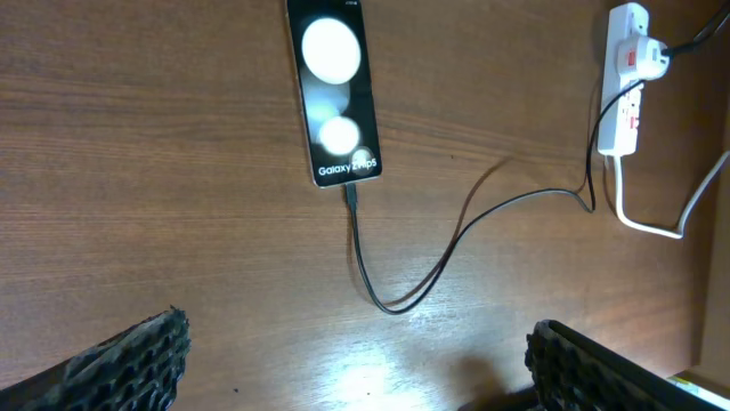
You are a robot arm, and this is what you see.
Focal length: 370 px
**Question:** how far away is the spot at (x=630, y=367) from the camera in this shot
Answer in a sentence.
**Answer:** The distance from the camera to the spot at (x=630, y=367) is 0.068 meters.

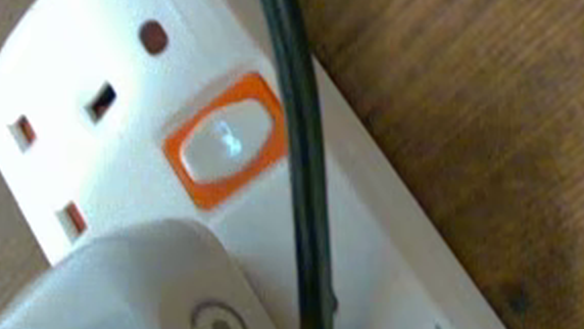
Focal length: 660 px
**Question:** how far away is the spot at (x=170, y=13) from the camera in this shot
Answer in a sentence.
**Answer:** The distance from the camera to the spot at (x=170, y=13) is 0.123 meters.

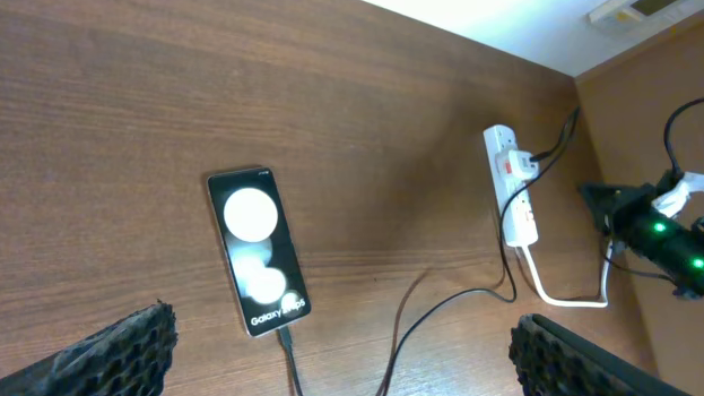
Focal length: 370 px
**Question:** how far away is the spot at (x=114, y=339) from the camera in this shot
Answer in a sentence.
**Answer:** The distance from the camera to the spot at (x=114, y=339) is 0.073 meters.

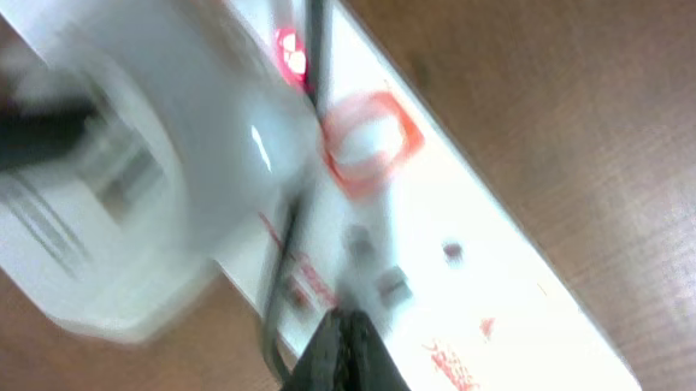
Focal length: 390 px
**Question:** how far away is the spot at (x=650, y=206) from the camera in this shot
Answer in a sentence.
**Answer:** The distance from the camera to the spot at (x=650, y=206) is 0.098 meters.

